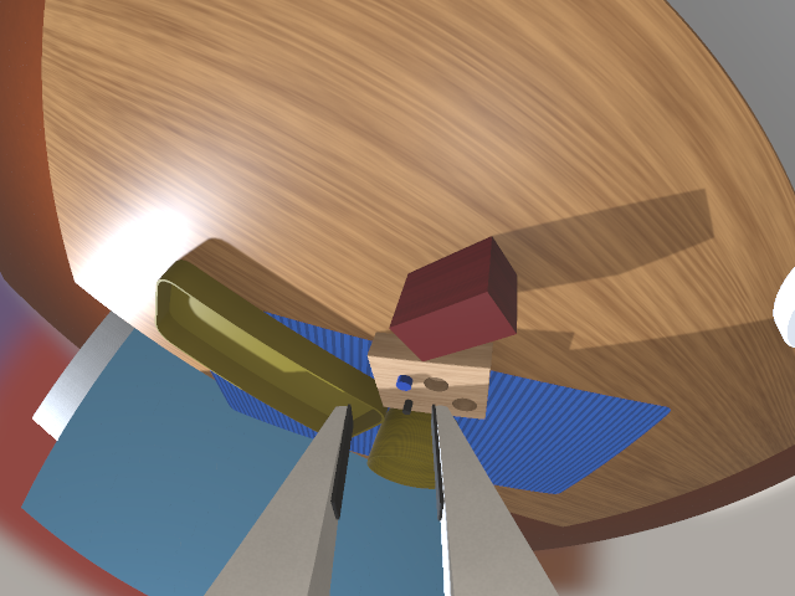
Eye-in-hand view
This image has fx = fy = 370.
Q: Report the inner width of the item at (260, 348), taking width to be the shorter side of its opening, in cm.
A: 11.5
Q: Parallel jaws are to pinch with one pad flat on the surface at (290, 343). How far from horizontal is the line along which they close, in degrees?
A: 0
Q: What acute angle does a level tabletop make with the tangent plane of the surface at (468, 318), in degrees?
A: 0
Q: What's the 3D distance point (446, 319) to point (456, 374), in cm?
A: 8.6
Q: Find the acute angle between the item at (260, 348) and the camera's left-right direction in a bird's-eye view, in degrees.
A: 34
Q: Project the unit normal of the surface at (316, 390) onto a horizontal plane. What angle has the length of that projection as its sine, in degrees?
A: 0
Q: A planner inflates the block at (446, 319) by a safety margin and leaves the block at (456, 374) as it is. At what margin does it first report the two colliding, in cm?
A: 3.3
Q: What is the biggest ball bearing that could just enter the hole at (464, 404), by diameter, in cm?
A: 2.1
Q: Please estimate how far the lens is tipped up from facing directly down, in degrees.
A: 46
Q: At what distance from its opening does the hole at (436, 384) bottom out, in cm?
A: 1.0
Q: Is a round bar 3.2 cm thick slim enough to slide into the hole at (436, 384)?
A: No
